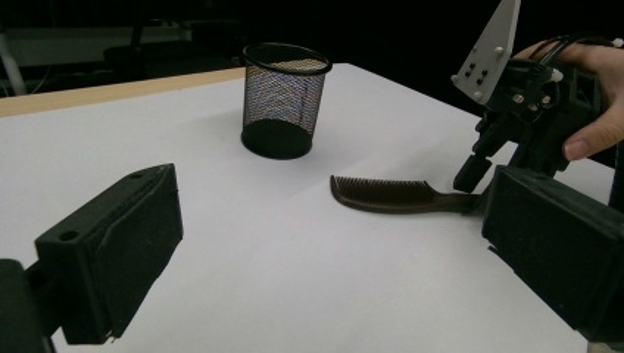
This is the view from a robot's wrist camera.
Prompt: From the camera's point of view, is the spot at pixel <501, 328> or the spot at pixel <467, 133> farther away?
Response: the spot at pixel <467, 133>

Prompt: What's the distance to the spot at pixel <298, 253> from the camera position? Give it in centimeters.
Response: approximately 25 cm

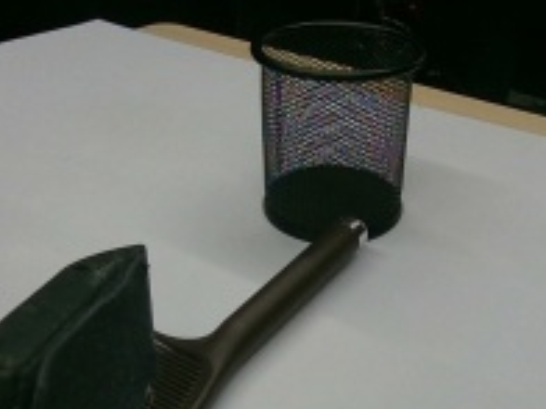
Prompt: From the camera's point of view, is the spot at pixel <316, 109> or the spot at pixel <533, 29> farther away?
Response: the spot at pixel <533, 29>

Prompt: What's the distance to the spot at pixel <151, 190> from the camera position? Give it in centimeters.
Response: approximately 39 cm

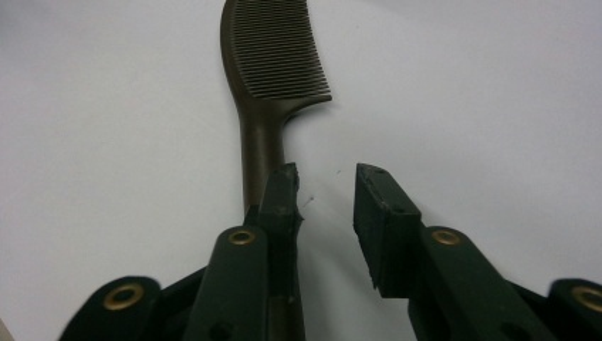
Prompt: From the camera's point of view, is the spot at pixel <419, 326> or the spot at pixel <26, 223> farther away?
Response: the spot at pixel <26, 223>

Prompt: What's the distance to the spot at pixel <317, 309> from the camera position? Give it in centimeters.
Response: approximately 12 cm

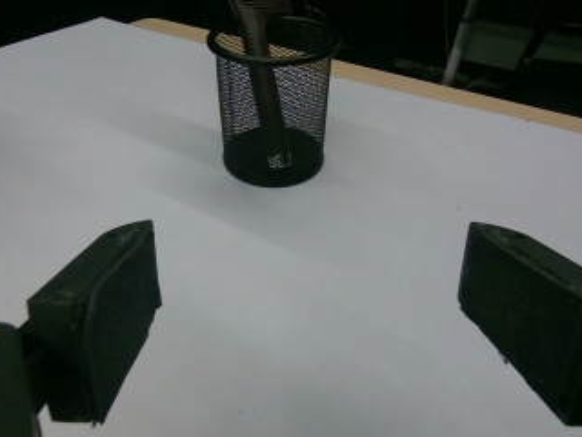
Prompt: From the camera's point of view, is the spot at pixel <253, 172> or the spot at pixel <195, 53> farther away?
Response: the spot at pixel <195, 53>

Prompt: What's the distance to the spot at pixel <137, 261> from the camera position? Give it in centimeters.
Response: approximately 8 cm

